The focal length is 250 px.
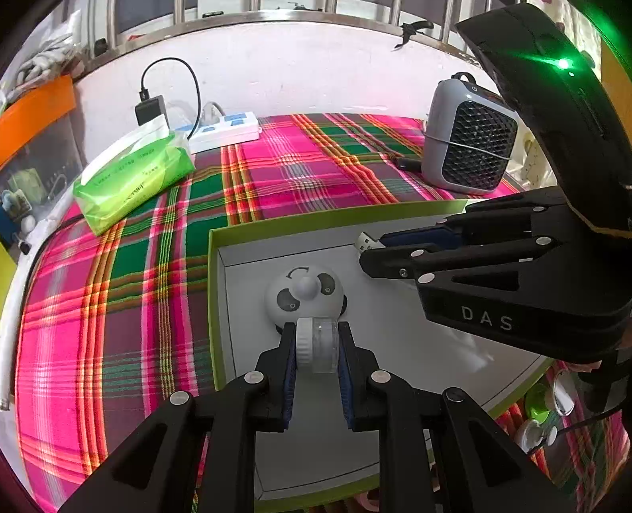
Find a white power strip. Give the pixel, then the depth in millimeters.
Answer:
[224,132], 287 millimeters

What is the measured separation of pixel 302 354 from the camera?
100 mm

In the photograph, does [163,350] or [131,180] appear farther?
[131,180]

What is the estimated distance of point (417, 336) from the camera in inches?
5.33

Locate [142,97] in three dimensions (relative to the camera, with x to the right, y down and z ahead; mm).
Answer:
(-242, -228, 225)

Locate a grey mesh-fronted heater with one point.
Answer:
(469, 144)

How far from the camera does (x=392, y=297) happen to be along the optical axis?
153 mm

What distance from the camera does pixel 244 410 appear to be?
0.058 metres

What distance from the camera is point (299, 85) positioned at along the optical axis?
0.386 meters

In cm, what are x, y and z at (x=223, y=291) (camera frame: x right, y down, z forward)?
(-5.6, 2.1, 14.1)

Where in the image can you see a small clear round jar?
(316, 345)

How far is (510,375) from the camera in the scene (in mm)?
115

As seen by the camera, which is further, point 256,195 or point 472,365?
point 256,195

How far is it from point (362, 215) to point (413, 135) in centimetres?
32.6

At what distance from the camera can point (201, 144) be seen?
0.284 metres

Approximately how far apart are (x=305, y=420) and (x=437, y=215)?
0.176 metres

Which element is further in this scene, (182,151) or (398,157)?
(398,157)

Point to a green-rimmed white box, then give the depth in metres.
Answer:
(332, 220), 0.158 metres

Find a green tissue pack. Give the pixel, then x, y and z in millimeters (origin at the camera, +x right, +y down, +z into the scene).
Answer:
[132, 176], at (-189, -85, 192)

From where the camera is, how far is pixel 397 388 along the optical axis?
0.068 m

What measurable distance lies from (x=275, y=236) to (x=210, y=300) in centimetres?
6.2

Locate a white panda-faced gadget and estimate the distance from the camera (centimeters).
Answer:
[303,295], 12.9 centimeters

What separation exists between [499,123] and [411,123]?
298 mm
